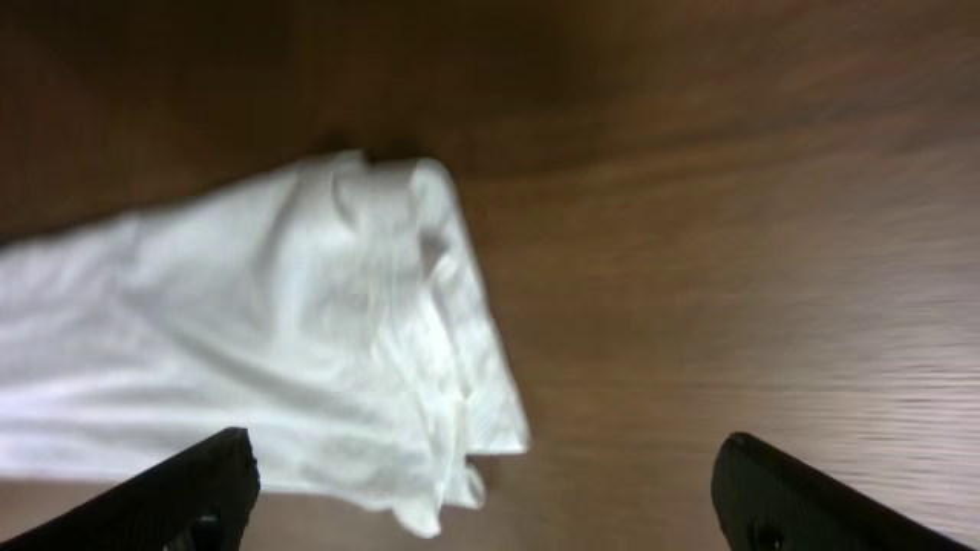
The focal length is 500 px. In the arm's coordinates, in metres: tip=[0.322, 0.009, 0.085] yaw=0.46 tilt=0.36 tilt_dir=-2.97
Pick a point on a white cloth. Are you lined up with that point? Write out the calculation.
White cloth: pixel (267, 308)
Going straight down, the gripper lands at: (577, 291)
Error right in the picture ≈ -0.149 m
Error up in the picture ≈ -0.030 m
Picture right, in the arm's axes = (cos(yaw), sin(yaw)) = (cos(0.46), sin(0.46)) = (0.896, 0.444)
Picture up, in the arm's axes = (-sin(yaw), cos(yaw)) = (-0.444, 0.896)
Move = error right × picture right + error up × picture up = -0.149 × (0.896, 0.444) + (-0.030) × (-0.444, 0.896) = (-0.120, -0.093) m
Target = tip + move = (0.322, 0.009) + (-0.120, -0.093) = (0.202, -0.084) m
Length of the move = √((-0.120)² + (-0.093)²) = 0.152 m
Lined up (within 0.02 m)? 0.152 ≥ 0.02, so no
